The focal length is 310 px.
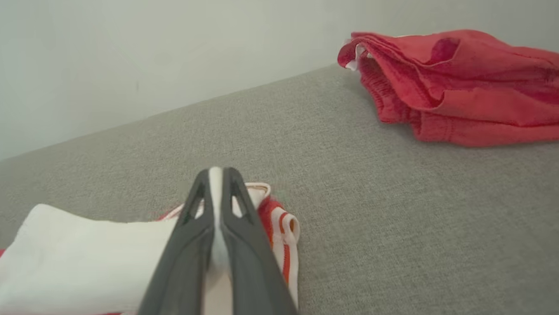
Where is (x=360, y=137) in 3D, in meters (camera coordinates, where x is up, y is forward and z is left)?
(0.016, 0.256, -0.062)

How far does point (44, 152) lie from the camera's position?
1.161ft

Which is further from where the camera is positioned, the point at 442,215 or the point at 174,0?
the point at 174,0

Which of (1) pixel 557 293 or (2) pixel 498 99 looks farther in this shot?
(2) pixel 498 99

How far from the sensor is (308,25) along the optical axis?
540 mm

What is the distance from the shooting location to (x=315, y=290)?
158 millimetres

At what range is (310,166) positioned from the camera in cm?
23.6

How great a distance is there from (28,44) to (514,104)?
643mm

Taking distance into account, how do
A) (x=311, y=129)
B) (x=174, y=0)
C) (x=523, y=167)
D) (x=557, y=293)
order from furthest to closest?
(x=174, y=0) > (x=311, y=129) > (x=523, y=167) > (x=557, y=293)

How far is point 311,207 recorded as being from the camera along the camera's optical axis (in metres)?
0.203

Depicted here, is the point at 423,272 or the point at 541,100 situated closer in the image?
the point at 423,272

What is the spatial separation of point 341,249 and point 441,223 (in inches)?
2.23

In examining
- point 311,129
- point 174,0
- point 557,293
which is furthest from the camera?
point 174,0

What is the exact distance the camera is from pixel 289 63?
1.852ft

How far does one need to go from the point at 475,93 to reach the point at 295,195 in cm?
12.9

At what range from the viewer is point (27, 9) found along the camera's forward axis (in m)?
0.442

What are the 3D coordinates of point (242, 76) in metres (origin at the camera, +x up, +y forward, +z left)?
(0.146, 0.560, 0.067)

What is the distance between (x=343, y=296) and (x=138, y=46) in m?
0.510

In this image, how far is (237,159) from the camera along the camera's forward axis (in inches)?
10.15

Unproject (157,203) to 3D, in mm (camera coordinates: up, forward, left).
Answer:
(-35, 227, 94)

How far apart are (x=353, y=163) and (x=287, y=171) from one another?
1.85 inches

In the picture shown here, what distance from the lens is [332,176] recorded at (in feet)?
0.732

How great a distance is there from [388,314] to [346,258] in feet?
0.109
